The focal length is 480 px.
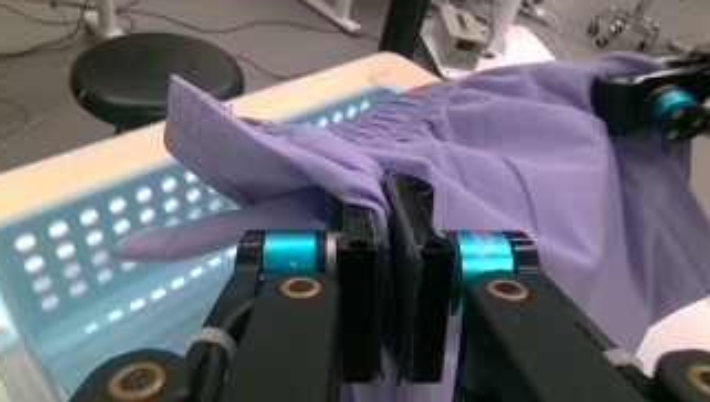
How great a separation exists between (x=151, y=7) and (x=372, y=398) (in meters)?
2.249

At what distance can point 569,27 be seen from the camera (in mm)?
2788

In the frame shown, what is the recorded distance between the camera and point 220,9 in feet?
6.893

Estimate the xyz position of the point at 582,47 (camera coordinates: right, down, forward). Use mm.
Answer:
(1212, -819, 2618)

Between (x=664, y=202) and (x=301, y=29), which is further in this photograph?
(x=301, y=29)

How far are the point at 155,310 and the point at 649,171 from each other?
0.267 metres

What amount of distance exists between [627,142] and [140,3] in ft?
7.256

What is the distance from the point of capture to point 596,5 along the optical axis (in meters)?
3.126

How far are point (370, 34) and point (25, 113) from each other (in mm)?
1442

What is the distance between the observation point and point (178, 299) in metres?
0.292

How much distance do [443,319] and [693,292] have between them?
0.177 metres

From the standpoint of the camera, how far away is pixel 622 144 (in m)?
0.204

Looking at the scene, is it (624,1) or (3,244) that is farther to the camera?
(624,1)

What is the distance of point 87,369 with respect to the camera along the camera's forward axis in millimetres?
247

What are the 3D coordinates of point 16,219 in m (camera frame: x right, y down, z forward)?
(-0.153, 0.008, 0.209)

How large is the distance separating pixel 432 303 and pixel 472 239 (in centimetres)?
1.4

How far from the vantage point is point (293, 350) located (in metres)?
0.060

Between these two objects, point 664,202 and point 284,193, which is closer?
point 284,193

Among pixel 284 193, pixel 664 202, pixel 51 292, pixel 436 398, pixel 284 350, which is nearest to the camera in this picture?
pixel 284 350

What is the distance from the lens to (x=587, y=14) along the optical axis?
2.996 meters

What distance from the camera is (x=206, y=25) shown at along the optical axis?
197.5 centimetres

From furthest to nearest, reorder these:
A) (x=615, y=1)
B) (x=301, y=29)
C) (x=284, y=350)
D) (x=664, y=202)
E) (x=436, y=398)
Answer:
(x=615, y=1), (x=301, y=29), (x=664, y=202), (x=436, y=398), (x=284, y=350)

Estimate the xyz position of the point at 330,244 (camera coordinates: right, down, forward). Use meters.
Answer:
(-0.005, 0.008, 0.089)
